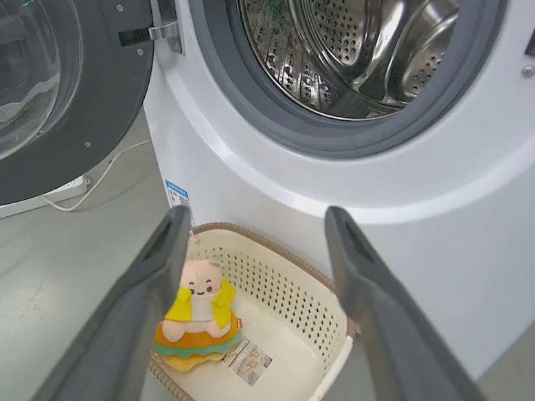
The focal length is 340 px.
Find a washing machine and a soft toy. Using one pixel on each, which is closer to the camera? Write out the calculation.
Washing machine: pixel (437, 90), depth ≈ 29.0 cm
Soft toy: pixel (198, 328), depth ≈ 49.6 cm
Compare the depths: 29.0 < 49.6
Closer to the camera: washing machine
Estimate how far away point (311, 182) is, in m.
0.45
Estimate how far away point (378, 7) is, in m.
0.62
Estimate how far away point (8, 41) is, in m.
0.38
